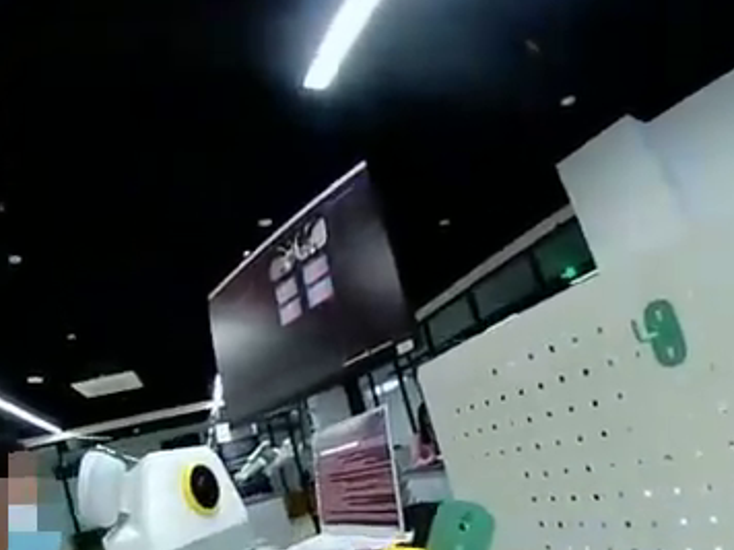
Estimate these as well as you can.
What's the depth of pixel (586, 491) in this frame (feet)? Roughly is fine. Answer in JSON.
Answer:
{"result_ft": 1}
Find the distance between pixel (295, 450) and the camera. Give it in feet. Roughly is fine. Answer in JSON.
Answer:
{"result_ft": 13}
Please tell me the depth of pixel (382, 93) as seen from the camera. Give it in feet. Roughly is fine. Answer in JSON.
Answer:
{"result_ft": 8}
